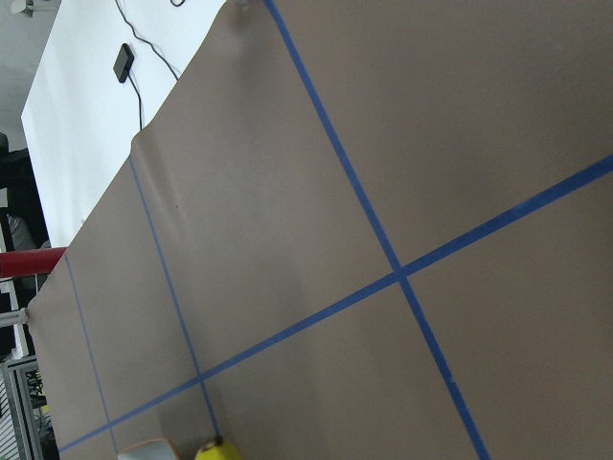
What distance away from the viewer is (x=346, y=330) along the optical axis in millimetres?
458

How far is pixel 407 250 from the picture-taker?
15.96 inches

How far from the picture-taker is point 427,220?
390 mm

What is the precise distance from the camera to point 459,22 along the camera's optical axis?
359 millimetres

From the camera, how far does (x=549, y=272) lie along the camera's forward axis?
32.7cm

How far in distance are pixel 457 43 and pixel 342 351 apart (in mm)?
310

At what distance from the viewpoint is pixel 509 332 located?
35.0 cm

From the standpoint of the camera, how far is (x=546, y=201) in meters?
0.326

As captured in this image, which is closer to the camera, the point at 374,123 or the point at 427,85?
the point at 427,85

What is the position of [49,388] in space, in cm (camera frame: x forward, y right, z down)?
(109.1, -63.7, 39.7)

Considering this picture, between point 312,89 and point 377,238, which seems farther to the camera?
point 312,89

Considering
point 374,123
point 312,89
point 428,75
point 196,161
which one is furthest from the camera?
point 196,161

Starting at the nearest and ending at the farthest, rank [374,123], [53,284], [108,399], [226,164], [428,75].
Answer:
[428,75], [374,123], [226,164], [108,399], [53,284]

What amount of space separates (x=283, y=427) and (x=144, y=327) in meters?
0.337

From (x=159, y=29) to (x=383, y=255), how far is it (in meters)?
0.687

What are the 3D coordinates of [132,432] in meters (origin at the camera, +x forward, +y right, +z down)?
(0.801, -0.316, 0.371)

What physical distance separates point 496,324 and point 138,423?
67.9 centimetres

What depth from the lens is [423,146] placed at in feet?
1.272

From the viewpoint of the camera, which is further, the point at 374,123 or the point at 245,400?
the point at 245,400

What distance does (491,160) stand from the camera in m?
0.350

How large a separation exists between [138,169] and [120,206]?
3.65 inches

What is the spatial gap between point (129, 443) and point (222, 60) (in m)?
0.695

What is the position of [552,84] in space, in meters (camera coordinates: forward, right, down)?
(0.318, 0.177, -0.104)
